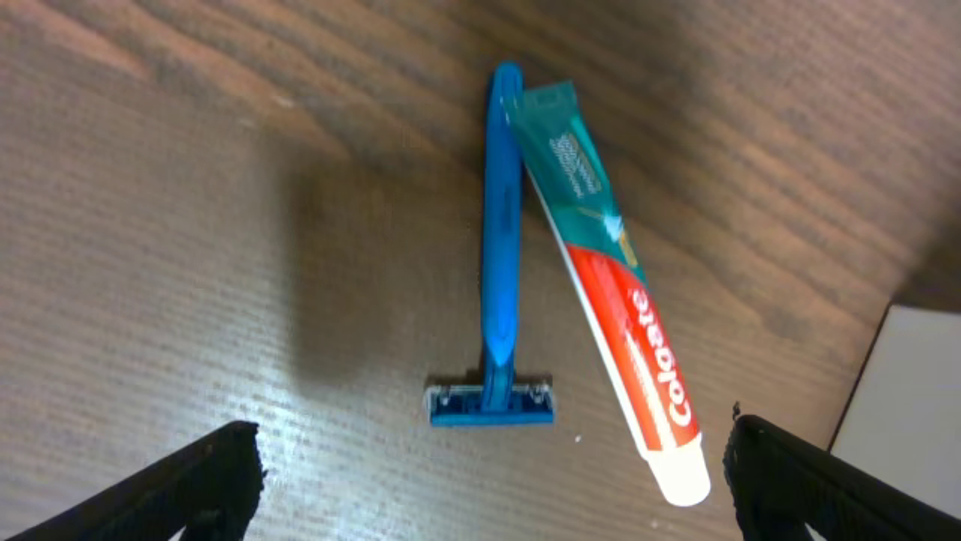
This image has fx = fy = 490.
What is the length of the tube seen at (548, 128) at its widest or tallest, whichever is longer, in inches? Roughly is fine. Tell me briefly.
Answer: In the real world, the longest dimension of the tube seen at (548, 128) is about 6in.
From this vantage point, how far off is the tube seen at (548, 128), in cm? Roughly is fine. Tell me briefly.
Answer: Along the camera's viewing axis, the tube seen at (548, 128) is 15cm out.
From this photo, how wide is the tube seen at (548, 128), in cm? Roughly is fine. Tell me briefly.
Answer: Measured across, the tube seen at (548, 128) comes to 2cm.
